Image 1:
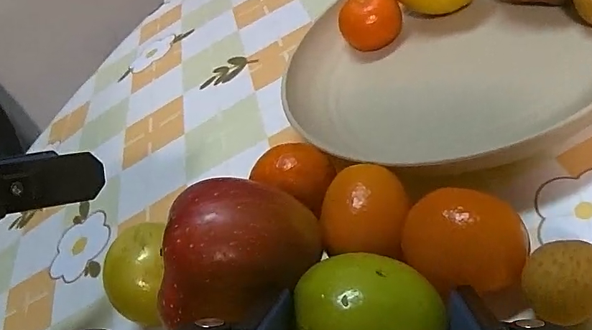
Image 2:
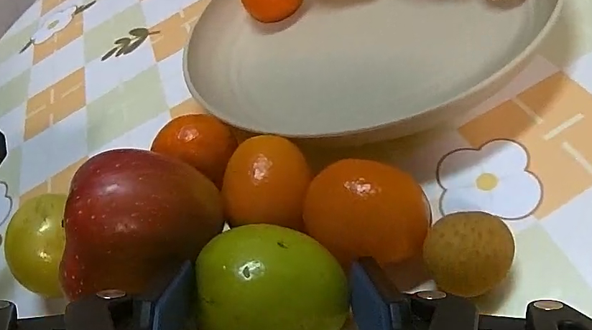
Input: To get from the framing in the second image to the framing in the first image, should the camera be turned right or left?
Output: left
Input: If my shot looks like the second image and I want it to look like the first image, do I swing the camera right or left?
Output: left
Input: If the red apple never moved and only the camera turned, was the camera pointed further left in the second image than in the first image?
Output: no
